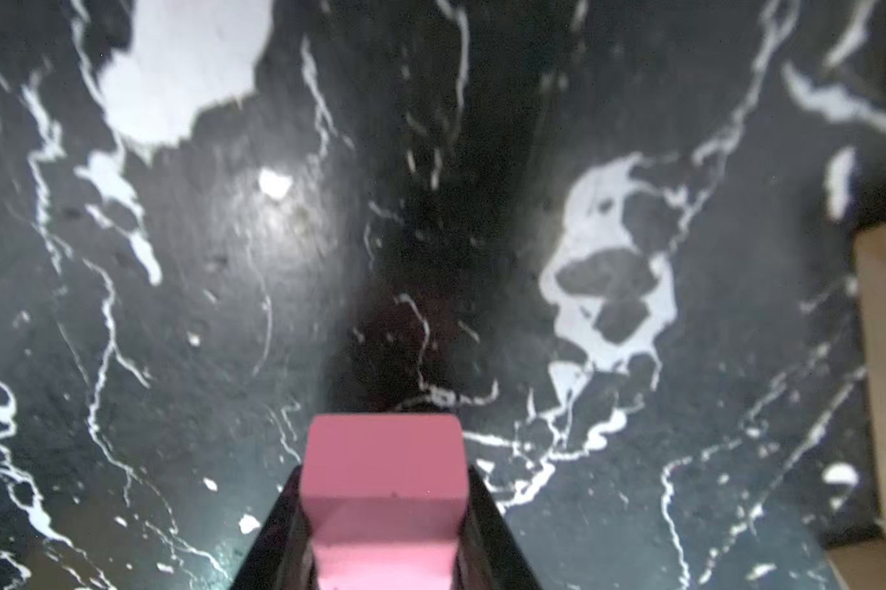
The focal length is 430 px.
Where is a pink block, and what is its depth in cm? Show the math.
Pixel: (385, 480)
Endpoints: (307, 516), (463, 516)
Apparent span = 463 - 307 = 156 px
Real span ≈ 2.7 cm
Depth = focal length * real span / apparent span = 430 * 2.7 / 156 = 7.4 cm
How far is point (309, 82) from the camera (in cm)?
6.7
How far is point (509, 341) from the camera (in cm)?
8.9
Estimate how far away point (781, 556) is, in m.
0.116
